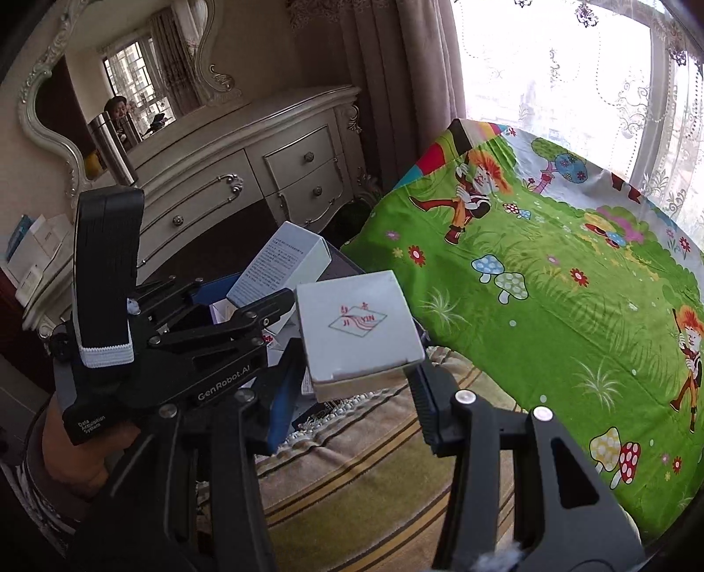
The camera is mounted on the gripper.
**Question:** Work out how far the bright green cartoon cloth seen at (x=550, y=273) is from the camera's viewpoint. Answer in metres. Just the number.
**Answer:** 0.356

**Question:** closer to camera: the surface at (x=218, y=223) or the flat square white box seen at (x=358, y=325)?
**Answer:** flat square white box seen at (x=358, y=325)

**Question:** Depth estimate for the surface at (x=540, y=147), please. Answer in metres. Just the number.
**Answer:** 0.544

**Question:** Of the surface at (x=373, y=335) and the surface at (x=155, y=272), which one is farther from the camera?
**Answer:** surface at (x=155, y=272)

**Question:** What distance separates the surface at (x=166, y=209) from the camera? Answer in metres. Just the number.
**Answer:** 0.510

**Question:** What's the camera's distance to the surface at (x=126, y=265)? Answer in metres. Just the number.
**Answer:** 0.075

